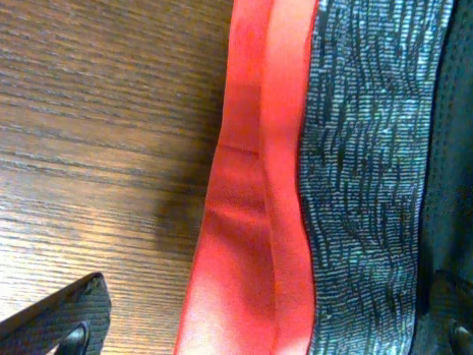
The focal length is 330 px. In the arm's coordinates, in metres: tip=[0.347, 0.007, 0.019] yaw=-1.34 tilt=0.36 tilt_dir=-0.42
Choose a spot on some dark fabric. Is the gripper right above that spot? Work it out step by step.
Dark fabric: at (379, 27)
Where the gripper would land: (261, 271)
Error right in the image ≈ 0.041 m
Error up in the image ≈ 0.078 m
Image right, in the arm's axes = (cos(yaw), sin(yaw)) = (cos(-1.34), sin(-1.34)) = (0.229, -0.973)
Image up, in the arm's axes = (-sin(yaw), cos(yaw)) = (0.973, 0.229)
Move = error right × image right + error up × image up = 0.041 × (0.229, -0.973) + 0.078 × (0.973, 0.229) = (0.085, -0.022) m
New position = tip + move = (0.347, 0.007) + (0.085, -0.022) = (0.432, -0.015) m
Length of the move = √(0.085² + (-0.022)²) = 0.088 m
Lined up (within 0.02 m)? 0.088 ≥ 0.02, so no
